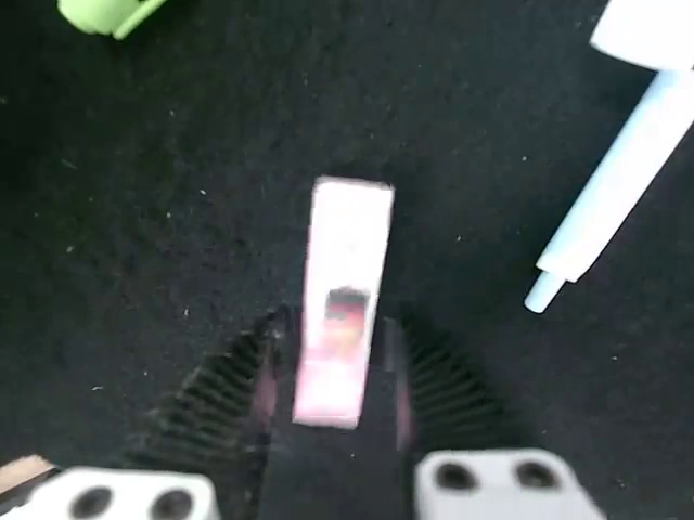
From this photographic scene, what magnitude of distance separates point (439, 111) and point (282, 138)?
0.130 ft

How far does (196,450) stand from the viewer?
0.09m

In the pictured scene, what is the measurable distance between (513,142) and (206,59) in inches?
3.03

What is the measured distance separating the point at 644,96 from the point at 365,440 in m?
0.13

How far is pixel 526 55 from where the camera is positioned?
0.11 m

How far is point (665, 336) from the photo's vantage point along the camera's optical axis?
14.4 centimetres

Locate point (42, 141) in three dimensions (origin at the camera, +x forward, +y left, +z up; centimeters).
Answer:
(12.3, 7.8, 3.0)

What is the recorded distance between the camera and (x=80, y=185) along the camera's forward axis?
0.418ft

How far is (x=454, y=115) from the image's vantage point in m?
0.12

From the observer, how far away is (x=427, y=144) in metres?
0.12

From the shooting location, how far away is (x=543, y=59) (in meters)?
0.11

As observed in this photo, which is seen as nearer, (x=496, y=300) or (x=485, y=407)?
(x=485, y=407)

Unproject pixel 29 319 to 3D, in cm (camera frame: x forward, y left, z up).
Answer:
(14.4, 9.6, -1.7)

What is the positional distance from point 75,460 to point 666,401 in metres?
0.19

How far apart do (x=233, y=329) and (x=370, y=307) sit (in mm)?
48

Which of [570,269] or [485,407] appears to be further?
[570,269]

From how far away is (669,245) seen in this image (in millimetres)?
132

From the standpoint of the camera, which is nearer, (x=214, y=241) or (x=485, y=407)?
(x=485, y=407)

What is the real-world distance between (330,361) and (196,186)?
0.06 m

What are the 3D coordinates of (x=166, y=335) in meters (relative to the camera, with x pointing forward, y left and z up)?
(0.147, 0.057, -0.022)

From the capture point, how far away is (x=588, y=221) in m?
0.12
